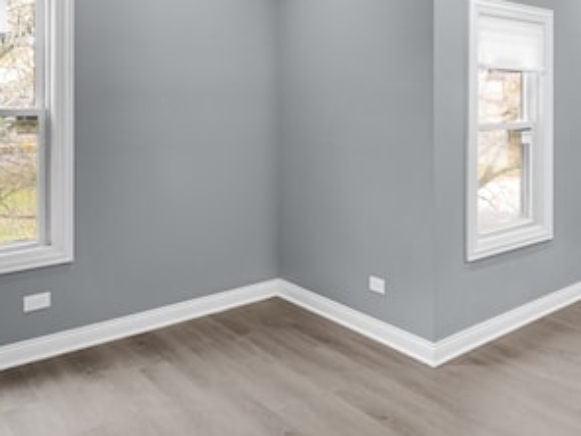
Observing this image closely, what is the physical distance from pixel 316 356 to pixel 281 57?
2118mm

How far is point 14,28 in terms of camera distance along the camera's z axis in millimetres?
3490

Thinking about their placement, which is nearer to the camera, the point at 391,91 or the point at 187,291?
the point at 391,91

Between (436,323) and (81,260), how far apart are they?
210 cm

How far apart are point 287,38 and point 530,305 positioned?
252 cm

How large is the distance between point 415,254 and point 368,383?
2.43 feet

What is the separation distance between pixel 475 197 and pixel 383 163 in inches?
23.4

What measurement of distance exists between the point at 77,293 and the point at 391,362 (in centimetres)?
187

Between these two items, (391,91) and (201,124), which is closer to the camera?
(391,91)

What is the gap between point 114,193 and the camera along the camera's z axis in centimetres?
384

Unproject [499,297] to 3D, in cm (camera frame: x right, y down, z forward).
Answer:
(132, 50, 357)

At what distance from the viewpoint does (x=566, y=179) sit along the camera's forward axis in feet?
12.8

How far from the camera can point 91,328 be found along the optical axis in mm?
3864

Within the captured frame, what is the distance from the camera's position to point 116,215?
3.86m

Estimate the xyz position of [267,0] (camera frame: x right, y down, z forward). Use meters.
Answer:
(-0.15, -1.58, 4.19)

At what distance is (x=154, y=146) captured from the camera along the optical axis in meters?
3.92

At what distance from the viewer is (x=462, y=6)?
310 cm

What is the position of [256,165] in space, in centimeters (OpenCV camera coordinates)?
(-22, -39, 436)

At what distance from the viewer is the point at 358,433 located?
107 inches

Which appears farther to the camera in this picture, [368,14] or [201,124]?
[201,124]

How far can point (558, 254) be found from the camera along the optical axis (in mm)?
3896
